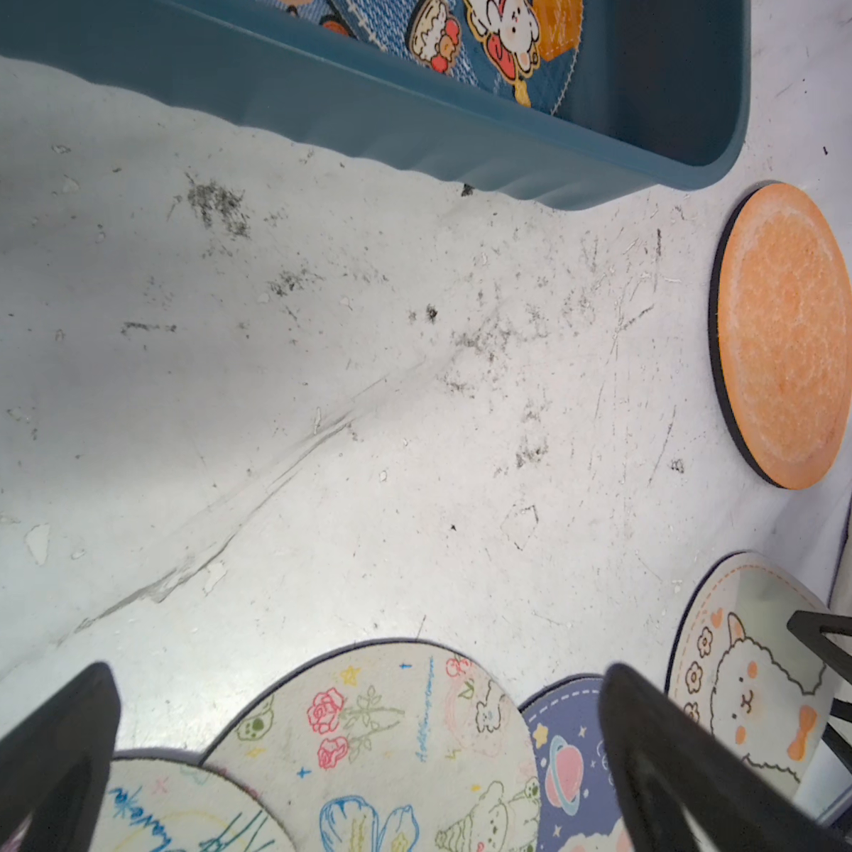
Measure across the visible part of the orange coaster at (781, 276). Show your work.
Real size: about 21.1 cm
Opposite edges: (780, 184), (785, 487)
Apparent size = sqrt((785 - 780)^2 + (487 - 184)^2) = 303 px
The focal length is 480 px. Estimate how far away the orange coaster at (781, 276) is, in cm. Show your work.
Distance from the camera = focal length * real size / apparent size = 480 * 21.1 / 303 = 33.4 cm
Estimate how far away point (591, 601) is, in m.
0.259
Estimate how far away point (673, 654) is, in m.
0.293
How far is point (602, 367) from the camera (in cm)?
26.8
